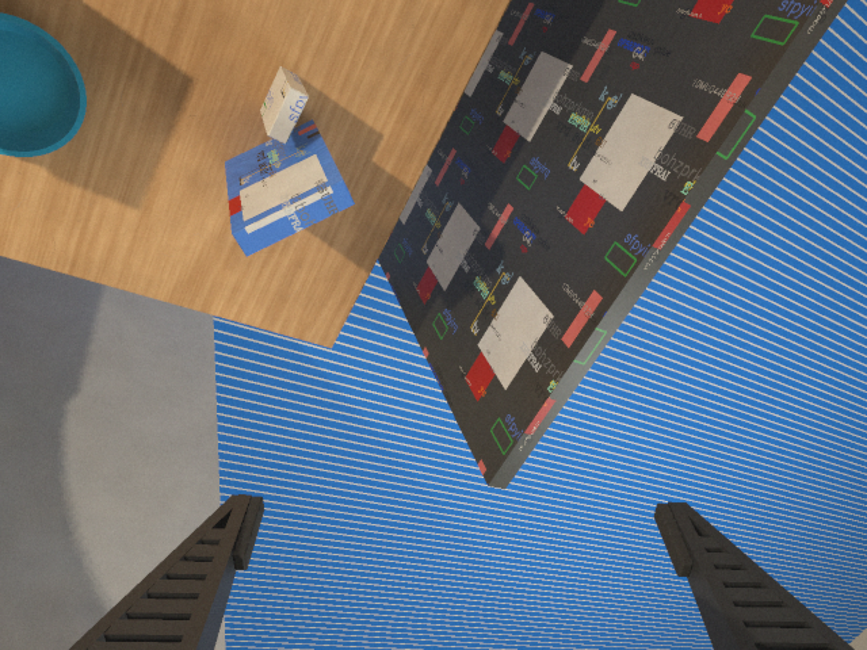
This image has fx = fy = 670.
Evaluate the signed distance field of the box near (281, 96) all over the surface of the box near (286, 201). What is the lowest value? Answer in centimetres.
1.3
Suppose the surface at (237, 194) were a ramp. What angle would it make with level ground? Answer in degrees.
90
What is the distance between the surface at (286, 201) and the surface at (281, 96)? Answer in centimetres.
9.0
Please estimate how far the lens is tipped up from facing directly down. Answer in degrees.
36
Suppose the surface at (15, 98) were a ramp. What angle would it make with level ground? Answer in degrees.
0
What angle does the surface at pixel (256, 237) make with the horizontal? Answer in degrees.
0
